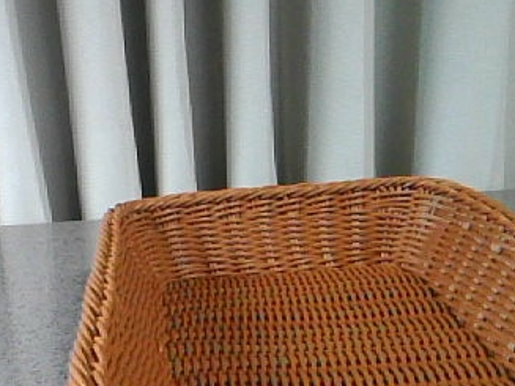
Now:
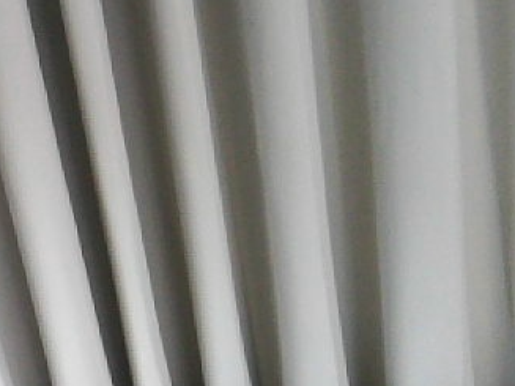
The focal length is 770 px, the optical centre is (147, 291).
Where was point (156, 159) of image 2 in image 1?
out of view
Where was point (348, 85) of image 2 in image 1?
out of view
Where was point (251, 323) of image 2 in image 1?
[279, 81]
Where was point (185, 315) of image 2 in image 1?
[211, 61]
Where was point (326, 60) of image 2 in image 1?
out of view
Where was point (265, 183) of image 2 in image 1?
out of view
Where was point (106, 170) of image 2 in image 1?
out of view
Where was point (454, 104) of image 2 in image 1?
out of view
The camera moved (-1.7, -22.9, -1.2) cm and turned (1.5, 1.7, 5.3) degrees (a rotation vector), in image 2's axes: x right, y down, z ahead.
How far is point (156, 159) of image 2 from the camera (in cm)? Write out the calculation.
Same point in image 1: out of view, so can't triangulate
Depth by eye ≈ 69.9 cm
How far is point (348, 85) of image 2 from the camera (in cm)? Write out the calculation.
Same point in image 1: out of view, so can't triangulate
Depth by eye ≈ 69.9 cm
